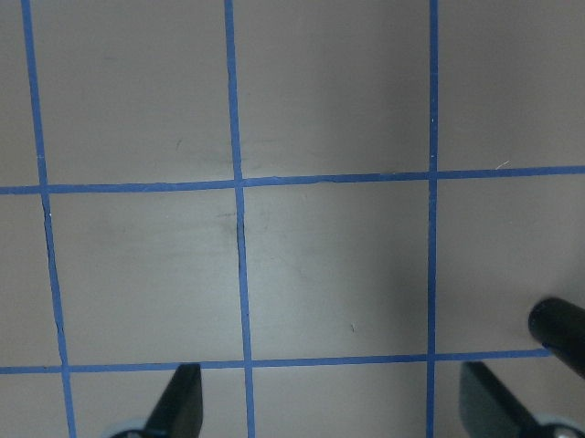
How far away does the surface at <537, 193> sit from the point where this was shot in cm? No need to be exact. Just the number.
53

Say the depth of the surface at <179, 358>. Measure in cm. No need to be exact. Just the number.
56

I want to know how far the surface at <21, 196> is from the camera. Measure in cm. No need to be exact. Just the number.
53

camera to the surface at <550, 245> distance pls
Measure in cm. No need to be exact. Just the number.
54

